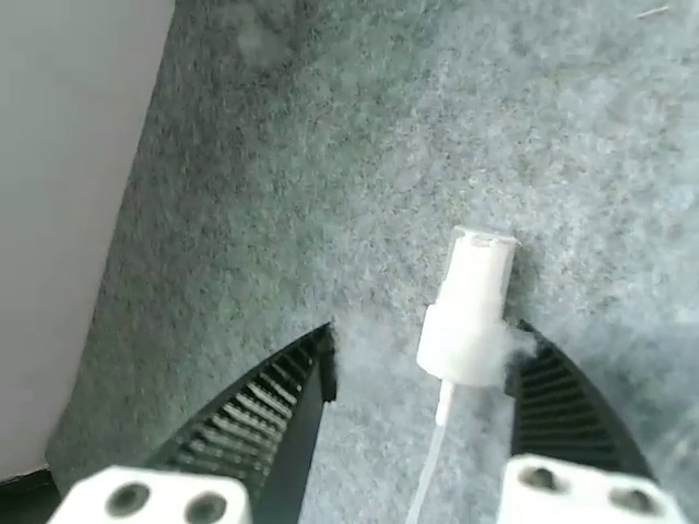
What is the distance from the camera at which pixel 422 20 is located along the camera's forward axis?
153mm

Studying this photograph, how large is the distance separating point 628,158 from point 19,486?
0.50 metres

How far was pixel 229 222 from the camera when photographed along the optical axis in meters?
0.23

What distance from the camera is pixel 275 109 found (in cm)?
20.0

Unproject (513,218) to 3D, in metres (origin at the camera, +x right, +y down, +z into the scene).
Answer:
(0.047, -0.012, 0.140)

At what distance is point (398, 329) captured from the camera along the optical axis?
171mm

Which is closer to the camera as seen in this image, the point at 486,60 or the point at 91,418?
the point at 486,60

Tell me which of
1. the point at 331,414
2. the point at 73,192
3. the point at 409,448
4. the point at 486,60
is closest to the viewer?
the point at 486,60

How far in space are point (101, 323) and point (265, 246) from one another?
184 millimetres

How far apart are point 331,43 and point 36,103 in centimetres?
16.4

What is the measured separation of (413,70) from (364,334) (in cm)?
9.2

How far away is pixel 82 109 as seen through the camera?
0.860 ft

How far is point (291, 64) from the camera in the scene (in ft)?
0.63

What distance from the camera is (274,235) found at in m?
0.21

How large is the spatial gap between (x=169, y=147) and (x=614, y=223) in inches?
8.40

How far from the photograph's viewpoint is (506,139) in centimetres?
13.9

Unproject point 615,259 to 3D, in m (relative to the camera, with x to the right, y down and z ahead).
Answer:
(0.067, -0.001, 0.124)

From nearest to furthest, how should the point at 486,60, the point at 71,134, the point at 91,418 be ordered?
the point at 486,60 < the point at 71,134 < the point at 91,418

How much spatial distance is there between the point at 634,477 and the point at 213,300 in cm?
20.1

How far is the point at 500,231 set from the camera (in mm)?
143

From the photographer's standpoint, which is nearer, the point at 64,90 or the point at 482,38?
the point at 482,38

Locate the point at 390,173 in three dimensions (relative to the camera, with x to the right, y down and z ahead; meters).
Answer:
(0.014, -0.030, 0.166)

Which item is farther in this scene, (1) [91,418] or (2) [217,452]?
(1) [91,418]
